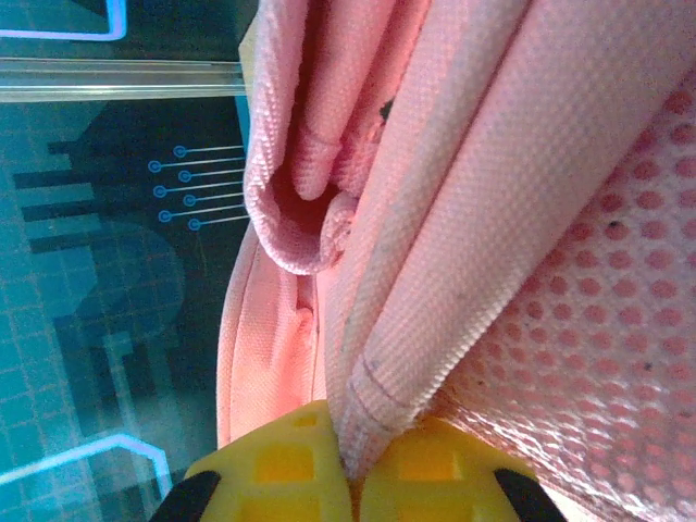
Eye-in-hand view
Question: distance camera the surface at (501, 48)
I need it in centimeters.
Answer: approximately 4.8 cm

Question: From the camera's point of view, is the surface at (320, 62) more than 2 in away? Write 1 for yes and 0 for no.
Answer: 1

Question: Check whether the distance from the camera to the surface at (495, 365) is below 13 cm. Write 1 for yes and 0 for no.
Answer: 1

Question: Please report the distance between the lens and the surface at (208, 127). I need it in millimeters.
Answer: approximately 647 mm

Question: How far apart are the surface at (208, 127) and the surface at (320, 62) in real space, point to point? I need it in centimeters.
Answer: approximately 63.1 cm

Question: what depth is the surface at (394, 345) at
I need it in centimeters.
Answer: approximately 5.9 cm

